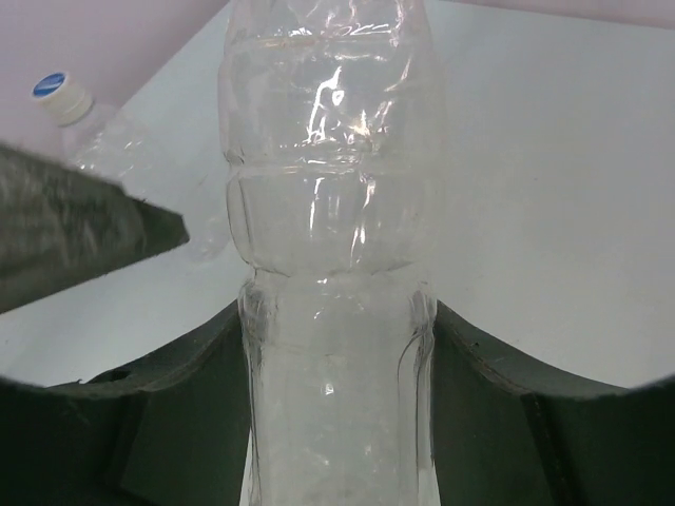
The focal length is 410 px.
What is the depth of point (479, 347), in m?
0.094
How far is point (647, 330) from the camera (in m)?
0.301
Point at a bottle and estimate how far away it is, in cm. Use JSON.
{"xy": [107, 144], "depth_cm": 31.2}
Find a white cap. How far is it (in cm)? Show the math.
Pixel: (59, 94)
Edge pixels: (47, 111), (78, 83)
Span in pixels = √((78 - 47)² + (111 - 83)²) = 42 px
Real span ≈ 2.7 cm
Depth = focal length × real span / span in pixels = 410 × 2.7 / 42 = 26.4 cm
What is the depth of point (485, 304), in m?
0.341
